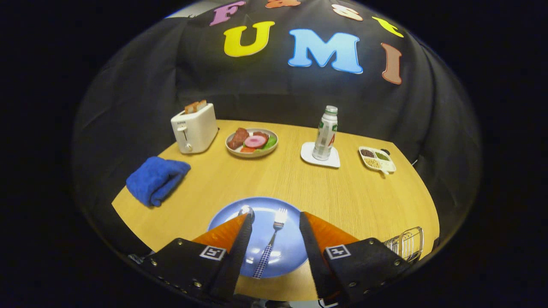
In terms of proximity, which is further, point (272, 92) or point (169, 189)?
point (272, 92)

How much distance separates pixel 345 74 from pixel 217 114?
766 millimetres

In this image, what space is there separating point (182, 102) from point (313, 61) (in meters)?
0.910

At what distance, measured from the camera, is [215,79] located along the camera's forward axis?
2.060 feet

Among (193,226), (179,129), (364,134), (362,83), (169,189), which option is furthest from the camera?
(364,134)

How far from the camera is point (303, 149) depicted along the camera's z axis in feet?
1.676

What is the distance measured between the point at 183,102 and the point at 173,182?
2.698 feet

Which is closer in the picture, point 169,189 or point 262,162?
point 169,189

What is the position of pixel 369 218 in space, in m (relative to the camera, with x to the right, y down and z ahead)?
(0.221, 0.162, 0.256)

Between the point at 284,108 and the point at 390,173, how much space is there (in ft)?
1.948

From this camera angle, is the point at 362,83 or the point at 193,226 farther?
the point at 362,83

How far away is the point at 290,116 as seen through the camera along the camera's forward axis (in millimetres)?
695

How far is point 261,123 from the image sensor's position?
76.1cm

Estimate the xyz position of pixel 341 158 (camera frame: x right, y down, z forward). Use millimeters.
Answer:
(237, -5, 478)

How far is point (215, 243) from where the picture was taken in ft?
0.256

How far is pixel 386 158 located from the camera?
17.98 inches

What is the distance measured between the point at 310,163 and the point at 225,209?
0.306 metres

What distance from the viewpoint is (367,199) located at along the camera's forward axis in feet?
1.010

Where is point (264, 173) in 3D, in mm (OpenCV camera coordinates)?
(-38, 46, 406)

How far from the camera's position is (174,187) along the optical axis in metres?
0.327

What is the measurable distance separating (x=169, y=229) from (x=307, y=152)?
510 mm

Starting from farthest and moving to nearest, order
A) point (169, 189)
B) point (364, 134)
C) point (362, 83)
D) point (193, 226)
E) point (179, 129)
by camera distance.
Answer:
point (364, 134), point (362, 83), point (179, 129), point (169, 189), point (193, 226)

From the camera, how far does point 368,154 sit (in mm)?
483
